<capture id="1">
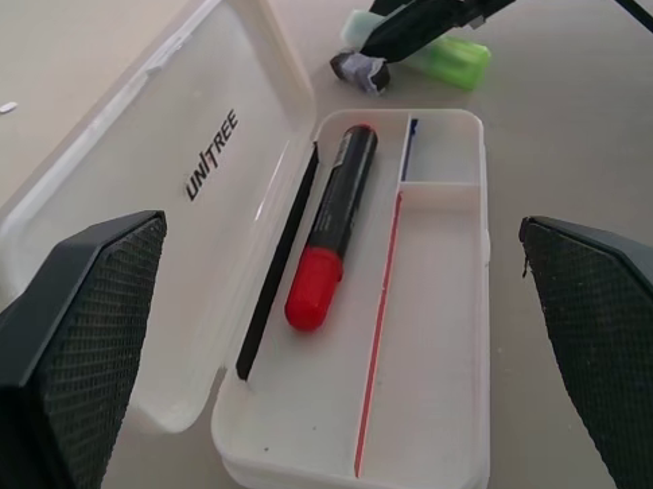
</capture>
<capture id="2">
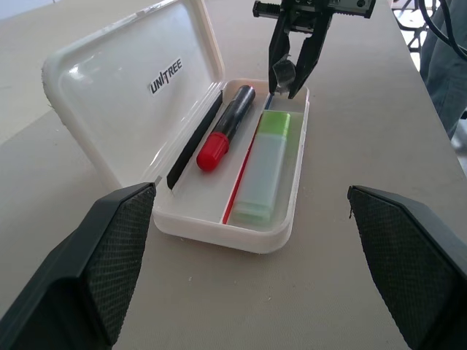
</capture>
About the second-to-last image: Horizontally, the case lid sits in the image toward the left.
